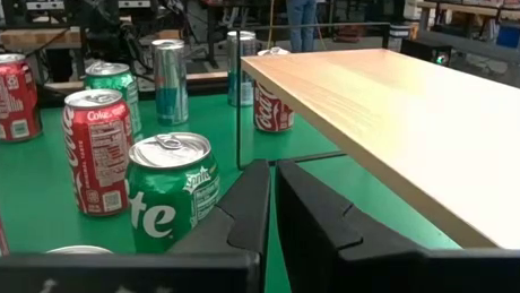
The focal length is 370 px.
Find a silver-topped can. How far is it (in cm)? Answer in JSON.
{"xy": [169, 49], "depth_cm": 57.6}
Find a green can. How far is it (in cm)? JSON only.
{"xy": [173, 175], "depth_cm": 23.3}
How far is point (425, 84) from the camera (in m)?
0.32
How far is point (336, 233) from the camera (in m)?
0.06
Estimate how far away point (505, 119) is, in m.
0.24
